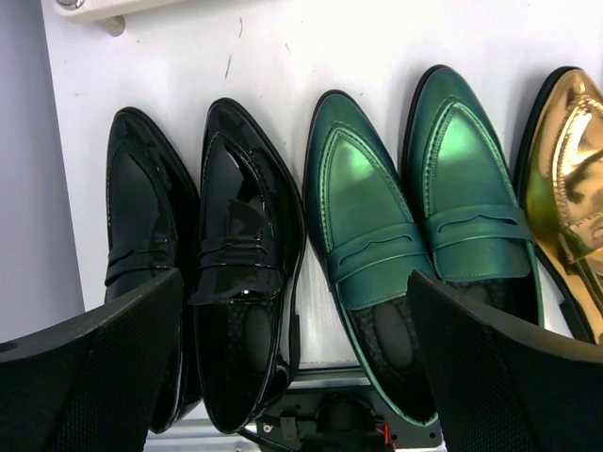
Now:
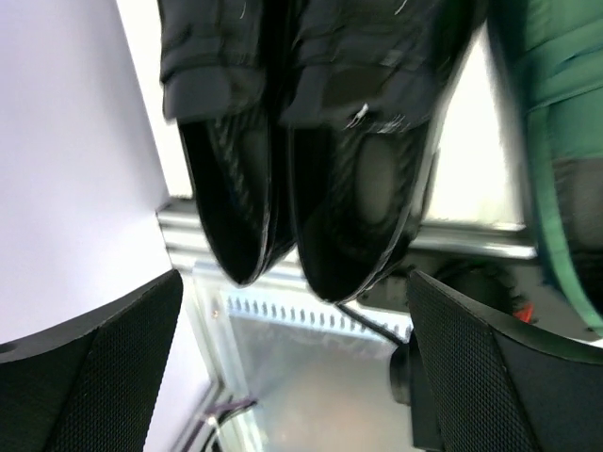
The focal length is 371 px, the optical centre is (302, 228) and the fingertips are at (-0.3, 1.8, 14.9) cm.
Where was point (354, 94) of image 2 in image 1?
[236, 282]
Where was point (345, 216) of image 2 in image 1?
[240, 367]
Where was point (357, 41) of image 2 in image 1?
[235, 253]
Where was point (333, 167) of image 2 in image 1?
[228, 332]
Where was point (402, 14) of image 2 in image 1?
[260, 239]
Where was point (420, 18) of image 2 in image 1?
[269, 240]
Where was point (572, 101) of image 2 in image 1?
[349, 279]
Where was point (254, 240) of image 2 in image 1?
[170, 395]
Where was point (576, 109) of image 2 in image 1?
[351, 283]
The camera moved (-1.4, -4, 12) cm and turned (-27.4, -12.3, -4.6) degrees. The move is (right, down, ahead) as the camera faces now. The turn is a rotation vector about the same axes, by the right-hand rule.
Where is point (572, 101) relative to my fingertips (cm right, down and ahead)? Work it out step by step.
Match in image 1: (349, 279)
Lens distortion: small
With the camera's turn undone = (349, 279) rotated by (27.4, 12.3, 4.6) degrees = (443, 101)
Parallax in x = 443 - 572 = -129 px
Pixels from centre = 443 - 302 = 141 px
Depth = (focal length * move right - pixels from centre * move ahead) / parallax = (371 * (-1.4) - 141 * 12) / (-129) = (-519.4 - 1692) / (-129) = -2211.4 / (-129) = 17.1 cm
Right of the camera ~ 12.6 cm
Down from the camera ~ -5.9 cm
From the fingertips = (right, down, depth) - fingertips = (12.6, -5.9, 17.1) - (-0.3, 1.8, 14.9) = (12.9, -7.7, 2.2) cm
Between the fingers? no
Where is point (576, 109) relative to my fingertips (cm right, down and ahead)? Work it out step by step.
Match in image 1: (351, 283)
Lens distortion: small
With the camera's turn undone = (351, 283) rotated by (27.4, 12.3, 4.6) degrees = (444, 106)
Parallax in x = 444 - 576 = -132 px
Pixels from centre = 444 - 302 = 142 px
Depth = (focal length * move right - pixels from centre * move ahead) / parallax = (371 * (-1.4) - 142 * 12) / (-132) = (-519.4 - 1704) / (-132) = -2223.4 / (-132) = 16.8 cm
Right of the camera ~ 12.6 cm
Down from the camera ~ -5.4 cm
From the fingertips = (right, down, depth) - fingertips = (12.6, -5.4, 16.8) - (-0.3, 1.8, 14.9) = (12.9, -7.2, 1.9) cm
Between the fingers? no
